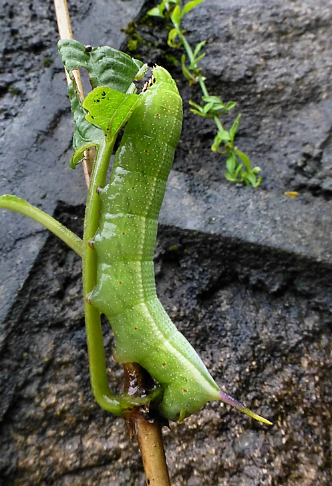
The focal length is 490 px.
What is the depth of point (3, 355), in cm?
12.6
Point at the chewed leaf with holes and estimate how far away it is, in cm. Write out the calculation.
Pixel: (101, 65)
Endpoints: (59, 50), (141, 76)
Size in pixels = √((141 − 59)² + (76 − 50)²) = 86 px
Physical size ≈ 1.8 cm
Depth = focal length × physical size ÷ size in pixels = 490 × 1.8 ÷ 86 = 10.3 cm
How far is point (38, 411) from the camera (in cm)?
12.7
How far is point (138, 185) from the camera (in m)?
0.103
